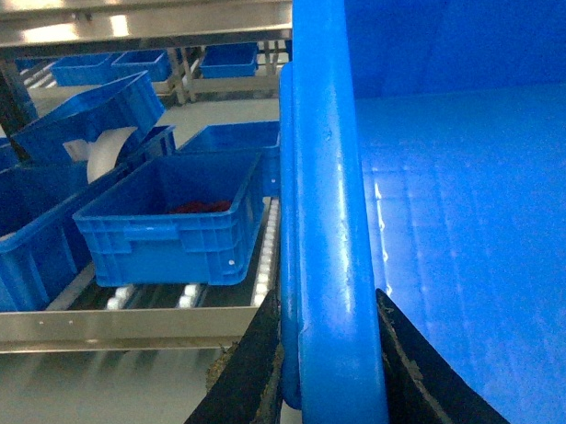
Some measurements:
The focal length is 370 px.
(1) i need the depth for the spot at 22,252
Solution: 67.7 cm
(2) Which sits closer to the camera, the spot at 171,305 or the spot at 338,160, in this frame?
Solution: the spot at 338,160
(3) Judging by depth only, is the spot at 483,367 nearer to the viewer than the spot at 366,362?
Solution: no
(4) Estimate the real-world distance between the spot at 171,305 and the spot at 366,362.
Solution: 74.4 cm
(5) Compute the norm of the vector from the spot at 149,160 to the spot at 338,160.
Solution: 102.2 cm
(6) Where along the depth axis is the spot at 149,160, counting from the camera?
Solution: 103.1 cm
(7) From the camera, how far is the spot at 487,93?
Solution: 29.2 cm
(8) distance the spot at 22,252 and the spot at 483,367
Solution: 75.0 cm
